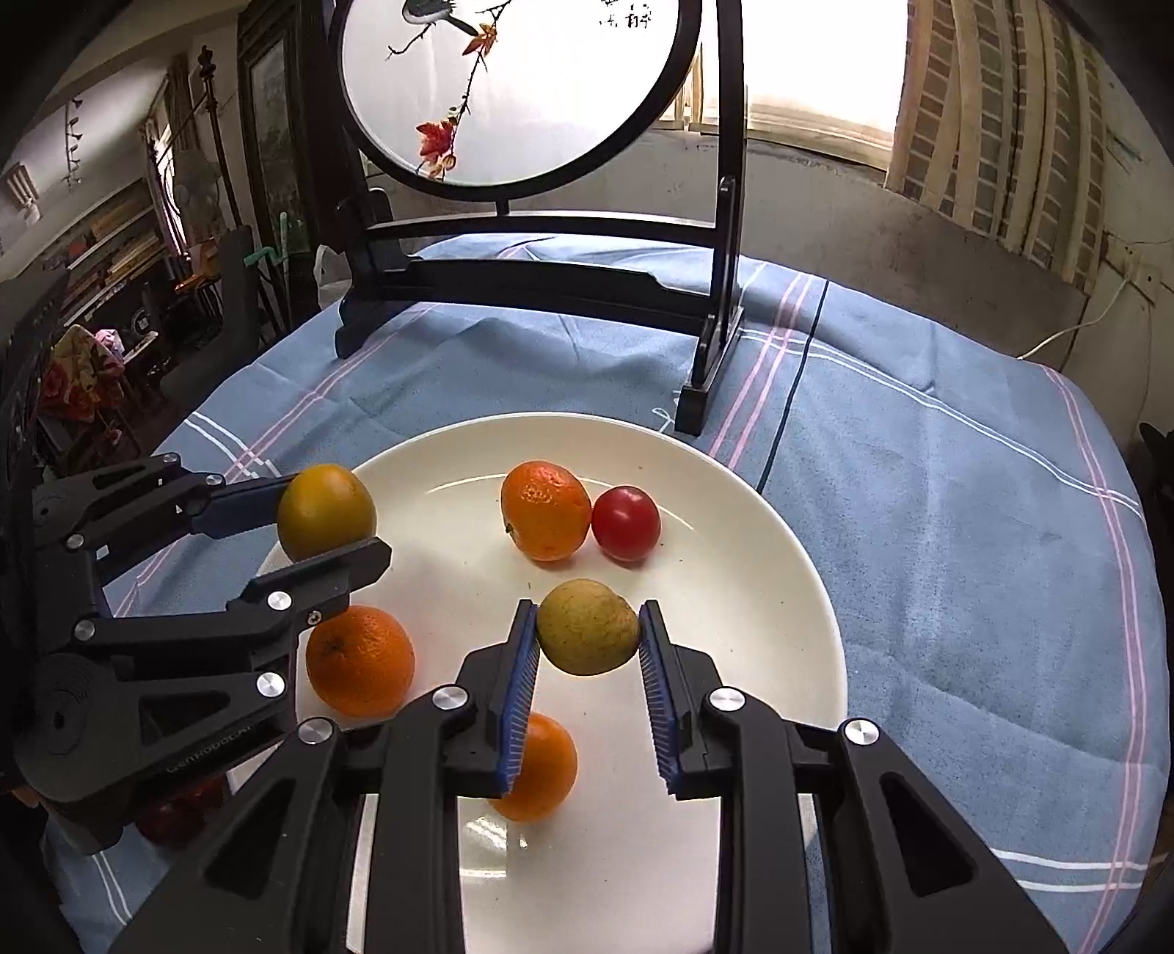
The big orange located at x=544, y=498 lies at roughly 7.1in from the camera.
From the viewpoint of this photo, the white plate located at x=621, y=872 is 4.6in away.
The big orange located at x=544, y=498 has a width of 1.5in.
